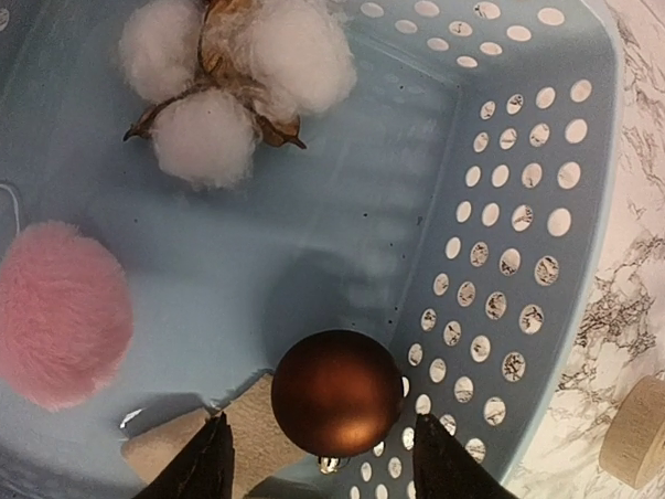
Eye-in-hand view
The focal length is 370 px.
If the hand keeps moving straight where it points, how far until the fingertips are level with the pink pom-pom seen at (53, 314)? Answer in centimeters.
0.7 centimeters
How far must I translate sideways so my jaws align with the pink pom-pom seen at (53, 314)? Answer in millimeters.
Left 76 millimeters
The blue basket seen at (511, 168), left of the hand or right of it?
Right
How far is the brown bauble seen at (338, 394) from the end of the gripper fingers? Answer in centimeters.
1.7 centimeters
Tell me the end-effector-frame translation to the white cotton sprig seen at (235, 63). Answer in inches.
Left 1.1 inches, up 3.7 inches, forward 2.3 inches
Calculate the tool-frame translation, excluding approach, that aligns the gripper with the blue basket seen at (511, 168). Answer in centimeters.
Right 6.8 centimeters, up 6.1 centimeters
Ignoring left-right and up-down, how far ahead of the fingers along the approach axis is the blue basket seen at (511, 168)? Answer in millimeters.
58 millimeters
